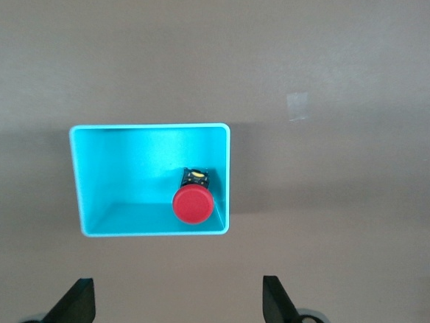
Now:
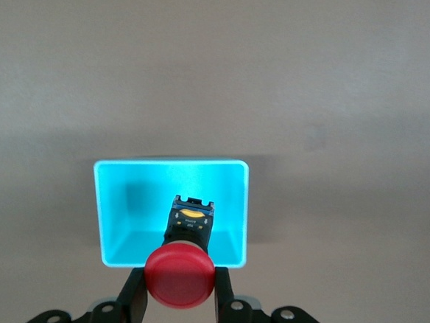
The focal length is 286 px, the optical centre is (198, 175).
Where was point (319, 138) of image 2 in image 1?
[302, 105]
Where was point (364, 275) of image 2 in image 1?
[346, 242]
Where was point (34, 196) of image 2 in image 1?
[9, 169]
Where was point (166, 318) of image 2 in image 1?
[151, 291]
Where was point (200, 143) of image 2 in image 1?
[182, 111]
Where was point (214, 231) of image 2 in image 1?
hidden
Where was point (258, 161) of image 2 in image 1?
[241, 129]
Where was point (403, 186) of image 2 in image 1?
[383, 152]
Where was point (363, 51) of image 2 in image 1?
[345, 14]
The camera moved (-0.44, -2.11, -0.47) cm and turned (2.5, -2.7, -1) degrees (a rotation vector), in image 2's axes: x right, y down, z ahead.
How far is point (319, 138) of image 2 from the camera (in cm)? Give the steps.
Match in image 1: (302, 105)
Lens distortion: small
Without the rotation = (302, 105) rotated by (-2.5, 2.7, 1) degrees = (318, 119)
Shift in y = 119 - 138 = -19 px
Pixels from centre = 119 - 175 = -56 px
Depth = (focal length · move down - pixels from centre · move ahead) / shift = (286 · (-2.11) - (-56) · (-0.47)) / (-19) = (-603.46 - 26.32) / (-19) = -629.78 / (-19) = 33.1 cm
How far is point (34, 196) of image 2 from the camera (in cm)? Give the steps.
Match in image 1: (9, 169)
Lens distortion: small
Without the rotation = (9, 169) rotated by (-2.5, 2.7, 1) degrees = (28, 178)
Shift in y = 178 - 196 = -18 px
Pixels from centre = 178 - 175 = 3 px
Depth = (focal length · move down - pixels from centre · move ahead) / shift = (286 · (-2.11) - 3 · (-0.47)) / (-18) = (-603.46 - (-1.41)) / (-18) = -602.05 / (-18) = 33.4 cm
